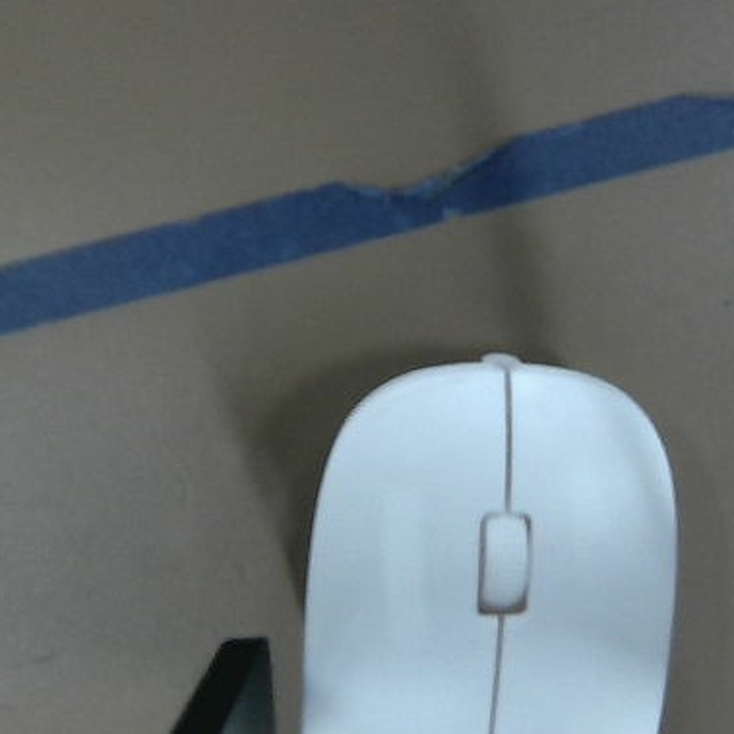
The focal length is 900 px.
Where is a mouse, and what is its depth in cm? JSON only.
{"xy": [492, 580], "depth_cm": 14.1}
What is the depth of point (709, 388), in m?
0.158
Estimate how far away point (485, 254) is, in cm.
14.4
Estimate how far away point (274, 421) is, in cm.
14.8
